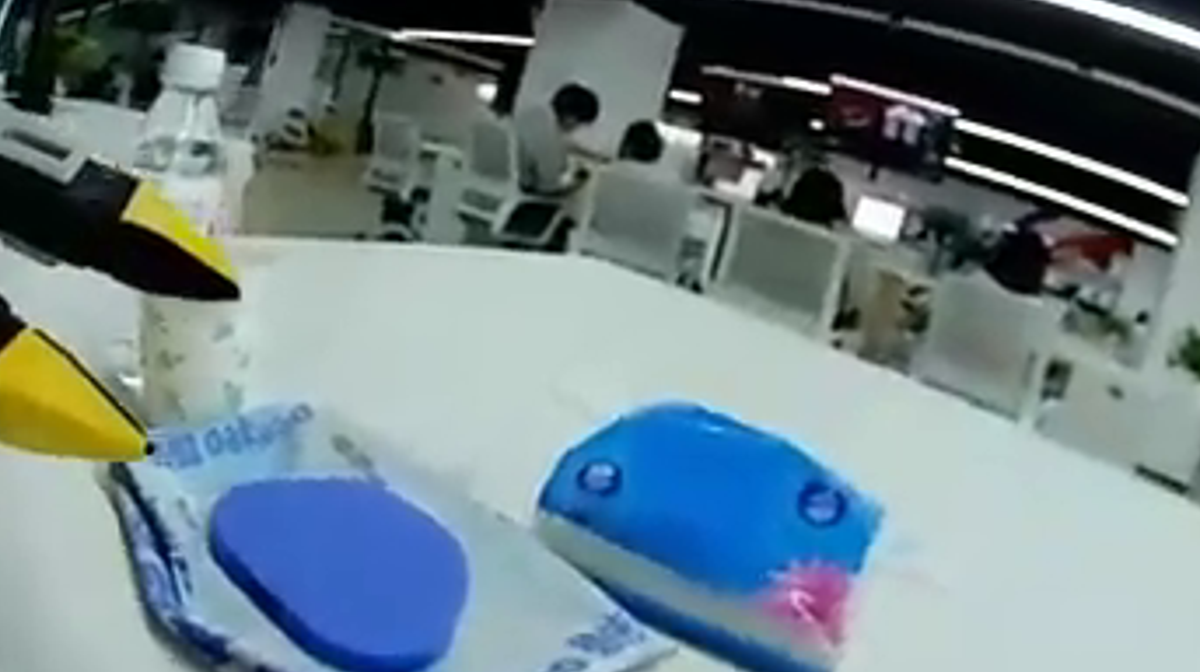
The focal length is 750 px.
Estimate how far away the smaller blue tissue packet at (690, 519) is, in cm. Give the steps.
Physical size ≈ 12.6 cm
Edge pixels: (560, 459), (852, 595)
Apparent size = √((852 − 560)² + (595 − 459)²) = 322 px
Distance from the camera = focal length × physical size ÷ apparent size = 750 × 12.6 ÷ 322 = 29.3 cm
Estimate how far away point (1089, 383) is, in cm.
271.5
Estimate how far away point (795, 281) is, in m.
2.821
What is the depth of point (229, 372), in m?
0.297
